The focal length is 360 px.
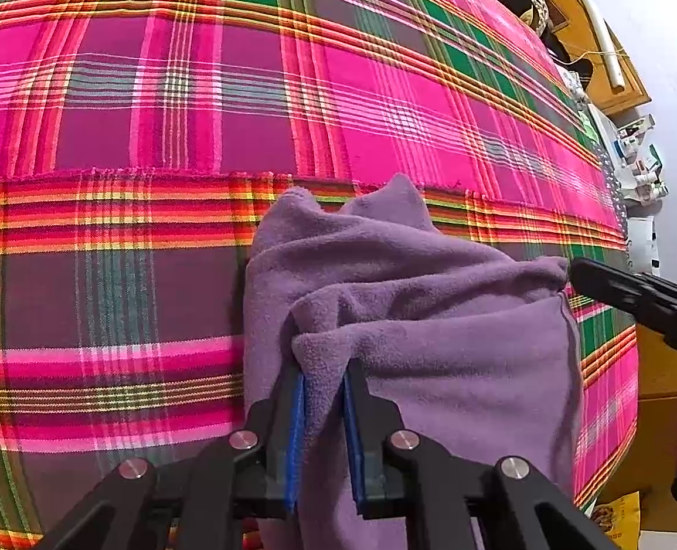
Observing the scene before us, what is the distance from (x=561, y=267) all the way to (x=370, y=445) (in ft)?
0.532

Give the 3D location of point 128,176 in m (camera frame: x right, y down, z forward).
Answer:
(-0.085, -0.040, 0.124)

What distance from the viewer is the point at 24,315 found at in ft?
0.310

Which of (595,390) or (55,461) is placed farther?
(595,390)

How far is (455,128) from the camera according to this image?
24.1 centimetres

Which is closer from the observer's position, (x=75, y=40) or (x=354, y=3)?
(x=75, y=40)

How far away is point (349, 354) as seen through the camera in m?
0.115

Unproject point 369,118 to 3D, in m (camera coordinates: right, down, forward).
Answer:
(0.019, -0.093, 0.198)

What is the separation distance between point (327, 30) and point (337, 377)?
0.708ft

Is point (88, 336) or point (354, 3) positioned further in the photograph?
point (354, 3)

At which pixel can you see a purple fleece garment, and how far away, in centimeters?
(419,334), 13.1 centimeters

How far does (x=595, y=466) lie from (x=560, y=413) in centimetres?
24.2

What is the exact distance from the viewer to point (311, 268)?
0.414 feet

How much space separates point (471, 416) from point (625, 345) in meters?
0.404

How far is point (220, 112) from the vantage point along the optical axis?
0.151 metres

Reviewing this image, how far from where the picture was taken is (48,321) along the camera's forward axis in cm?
9.9

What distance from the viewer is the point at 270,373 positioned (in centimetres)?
11.7

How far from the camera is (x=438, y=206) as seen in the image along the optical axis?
210 millimetres
